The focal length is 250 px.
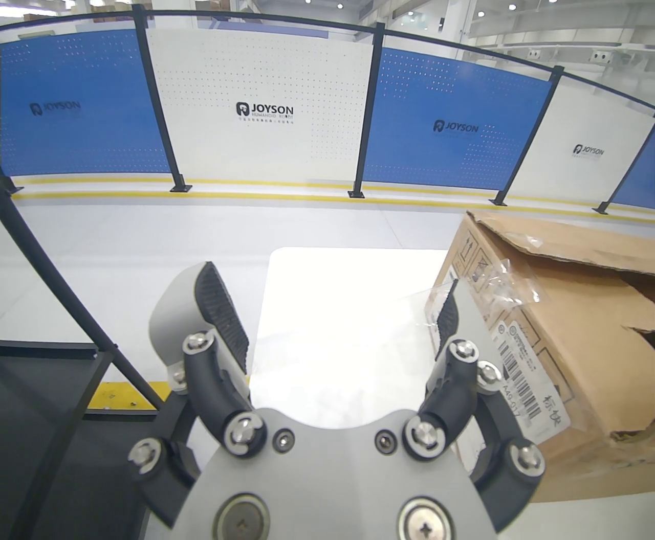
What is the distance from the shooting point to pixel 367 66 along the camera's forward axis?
1604mm

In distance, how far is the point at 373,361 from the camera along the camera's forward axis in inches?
11.94

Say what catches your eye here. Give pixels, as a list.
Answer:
- labelled box wall (528, 379)

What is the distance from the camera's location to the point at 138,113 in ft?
5.30

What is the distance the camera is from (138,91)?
1532mm

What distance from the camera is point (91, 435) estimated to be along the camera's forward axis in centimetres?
60.4

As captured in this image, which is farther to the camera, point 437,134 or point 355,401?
point 437,134

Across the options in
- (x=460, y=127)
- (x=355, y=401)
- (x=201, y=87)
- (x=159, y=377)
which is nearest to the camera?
(x=355, y=401)

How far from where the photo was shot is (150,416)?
0.65m

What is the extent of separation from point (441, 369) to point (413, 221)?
2.03 metres

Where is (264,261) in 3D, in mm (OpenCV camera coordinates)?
(-394, -50, 1391)

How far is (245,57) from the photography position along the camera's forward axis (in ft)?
4.91

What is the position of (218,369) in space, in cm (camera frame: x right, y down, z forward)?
(-3.7, 3.2, 7.6)

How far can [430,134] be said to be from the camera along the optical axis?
76.88 inches

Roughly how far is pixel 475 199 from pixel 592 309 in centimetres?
262.4

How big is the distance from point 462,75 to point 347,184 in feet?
3.74

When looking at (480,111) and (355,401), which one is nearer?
(355,401)

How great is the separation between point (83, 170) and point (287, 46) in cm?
181.4
